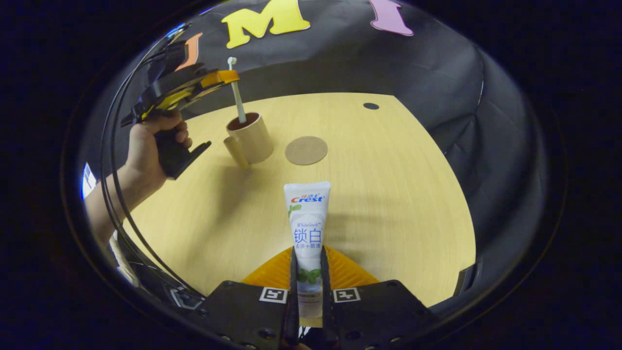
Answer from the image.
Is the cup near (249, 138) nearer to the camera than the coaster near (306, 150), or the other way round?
That's the cup.
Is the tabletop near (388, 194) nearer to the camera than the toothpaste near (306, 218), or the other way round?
That's the toothpaste.
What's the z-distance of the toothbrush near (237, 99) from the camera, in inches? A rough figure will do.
I'd estimate 9 inches.
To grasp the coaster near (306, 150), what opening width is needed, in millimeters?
93 millimeters or so.
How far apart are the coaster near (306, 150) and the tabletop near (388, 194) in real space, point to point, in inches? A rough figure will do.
Looks like 8 inches.
